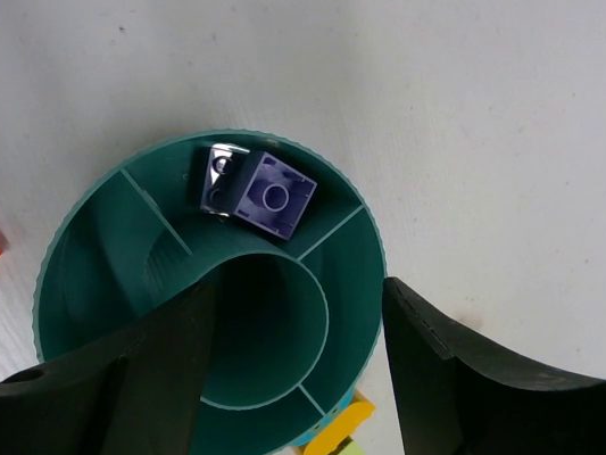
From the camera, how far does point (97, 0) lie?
0.231 m

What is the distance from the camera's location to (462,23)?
0.320 m

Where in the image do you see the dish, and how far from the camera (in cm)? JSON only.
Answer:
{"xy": [101, 263], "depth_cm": 22.6}

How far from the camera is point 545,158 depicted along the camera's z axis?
376 mm

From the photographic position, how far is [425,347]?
0.295ft

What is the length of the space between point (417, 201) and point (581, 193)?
0.184 m

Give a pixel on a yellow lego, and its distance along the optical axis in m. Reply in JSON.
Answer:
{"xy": [340, 433], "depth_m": 0.302}

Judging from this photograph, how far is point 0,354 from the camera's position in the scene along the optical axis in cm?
24.1

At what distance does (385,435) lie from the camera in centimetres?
35.8

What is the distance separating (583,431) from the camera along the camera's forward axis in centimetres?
4.3

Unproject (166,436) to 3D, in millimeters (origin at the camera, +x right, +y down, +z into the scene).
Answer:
(-31, 47, 100)

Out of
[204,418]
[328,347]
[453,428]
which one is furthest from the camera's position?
[328,347]

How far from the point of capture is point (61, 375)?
74 millimetres

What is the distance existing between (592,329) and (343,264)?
0.349 meters

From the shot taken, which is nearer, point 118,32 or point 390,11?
point 118,32

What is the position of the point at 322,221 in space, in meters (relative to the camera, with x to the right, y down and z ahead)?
(0.009, -0.003, 0.214)

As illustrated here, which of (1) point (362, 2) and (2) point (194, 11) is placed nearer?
(2) point (194, 11)

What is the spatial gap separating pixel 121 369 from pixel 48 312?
0.119 m

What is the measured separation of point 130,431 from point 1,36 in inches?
8.65
